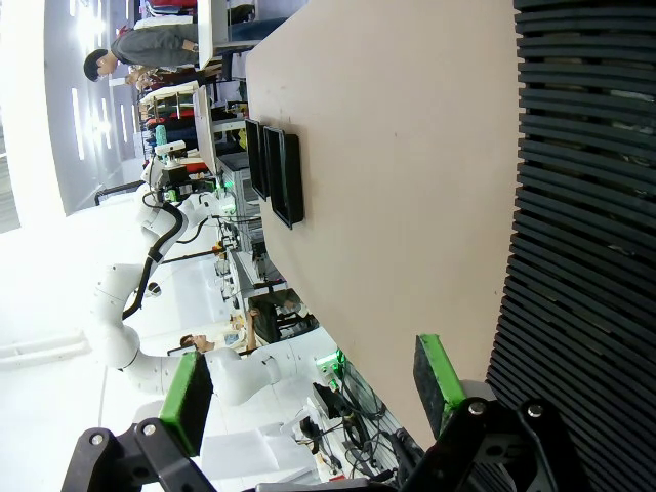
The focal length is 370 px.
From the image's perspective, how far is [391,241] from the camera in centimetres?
42.3

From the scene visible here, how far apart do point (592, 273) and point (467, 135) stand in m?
0.150

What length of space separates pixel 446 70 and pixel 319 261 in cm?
45.2

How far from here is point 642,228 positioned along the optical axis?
142mm

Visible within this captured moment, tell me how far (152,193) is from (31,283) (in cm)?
393.1

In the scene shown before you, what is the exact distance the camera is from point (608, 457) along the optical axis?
16.3 centimetres

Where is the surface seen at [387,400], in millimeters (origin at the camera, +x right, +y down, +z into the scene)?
(87, 219, 519)

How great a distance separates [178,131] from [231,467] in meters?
3.456

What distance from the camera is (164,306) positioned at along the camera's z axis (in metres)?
2.744

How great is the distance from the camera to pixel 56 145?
3.245m

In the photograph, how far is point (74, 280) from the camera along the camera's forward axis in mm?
3633

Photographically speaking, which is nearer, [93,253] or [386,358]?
[386,358]

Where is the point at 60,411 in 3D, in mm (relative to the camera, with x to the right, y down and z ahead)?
(-2918, 1721, 3017)

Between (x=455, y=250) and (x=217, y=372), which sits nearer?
(x=455, y=250)

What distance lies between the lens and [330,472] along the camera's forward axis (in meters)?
1.255

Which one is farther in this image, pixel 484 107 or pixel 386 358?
pixel 386 358

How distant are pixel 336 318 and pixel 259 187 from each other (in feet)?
1.459

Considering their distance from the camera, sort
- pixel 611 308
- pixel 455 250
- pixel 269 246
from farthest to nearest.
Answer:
pixel 269 246, pixel 455 250, pixel 611 308

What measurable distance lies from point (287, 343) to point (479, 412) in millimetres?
1004

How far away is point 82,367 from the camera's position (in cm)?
370.0

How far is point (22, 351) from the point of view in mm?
3398

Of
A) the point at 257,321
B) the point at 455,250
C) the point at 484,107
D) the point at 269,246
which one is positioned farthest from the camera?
the point at 257,321

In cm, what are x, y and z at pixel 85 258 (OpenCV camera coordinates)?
(-281.3, 6.5, 364.7)
